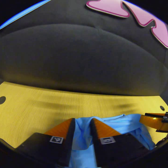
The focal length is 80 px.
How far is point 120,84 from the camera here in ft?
0.753

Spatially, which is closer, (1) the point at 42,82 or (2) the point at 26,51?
(2) the point at 26,51

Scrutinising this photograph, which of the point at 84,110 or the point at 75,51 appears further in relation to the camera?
the point at 84,110

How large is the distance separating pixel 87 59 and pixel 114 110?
19.5cm

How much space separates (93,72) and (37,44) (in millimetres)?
166

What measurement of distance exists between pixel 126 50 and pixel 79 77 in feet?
0.500

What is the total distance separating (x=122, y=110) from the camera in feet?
0.704

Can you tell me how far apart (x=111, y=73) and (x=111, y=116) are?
14.3 cm

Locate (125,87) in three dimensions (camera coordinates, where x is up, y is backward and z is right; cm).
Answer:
(-1.2, -24.0, 14.8)

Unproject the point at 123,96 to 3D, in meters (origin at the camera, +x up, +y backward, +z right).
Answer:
(-0.061, -0.282, 0.169)

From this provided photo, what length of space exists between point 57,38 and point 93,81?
16.4cm

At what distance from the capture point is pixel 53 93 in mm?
245

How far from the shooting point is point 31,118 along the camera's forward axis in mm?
142

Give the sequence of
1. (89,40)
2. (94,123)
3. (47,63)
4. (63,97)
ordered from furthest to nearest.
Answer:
(63,97), (47,63), (89,40), (94,123)

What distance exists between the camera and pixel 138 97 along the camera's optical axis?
0.940 feet

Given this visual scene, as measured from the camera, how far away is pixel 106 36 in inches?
4.83

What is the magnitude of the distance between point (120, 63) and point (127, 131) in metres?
0.206

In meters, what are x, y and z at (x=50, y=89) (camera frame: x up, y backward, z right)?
(-0.022, -0.260, -0.127)

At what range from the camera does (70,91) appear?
26.8cm

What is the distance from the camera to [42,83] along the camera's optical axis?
0.762 ft

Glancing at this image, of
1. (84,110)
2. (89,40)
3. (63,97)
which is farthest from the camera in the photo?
(63,97)

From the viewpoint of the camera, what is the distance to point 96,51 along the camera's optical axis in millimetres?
150
